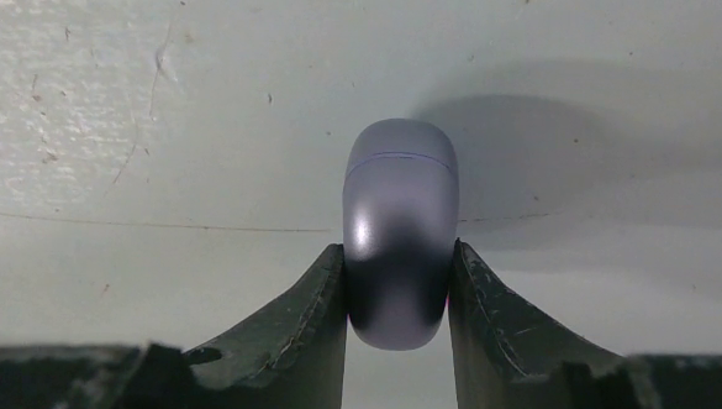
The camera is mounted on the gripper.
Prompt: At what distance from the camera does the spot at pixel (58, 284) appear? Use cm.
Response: That's 25.2 centimeters.

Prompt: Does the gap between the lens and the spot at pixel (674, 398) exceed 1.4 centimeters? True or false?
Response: true

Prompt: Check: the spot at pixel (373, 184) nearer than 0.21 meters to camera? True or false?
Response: true

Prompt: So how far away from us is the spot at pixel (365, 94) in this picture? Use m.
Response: Around 0.143 meters.

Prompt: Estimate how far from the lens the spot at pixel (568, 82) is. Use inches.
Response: I'd estimate 5.0 inches.

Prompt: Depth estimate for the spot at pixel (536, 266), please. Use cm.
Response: I'd say 16.9 centimeters.

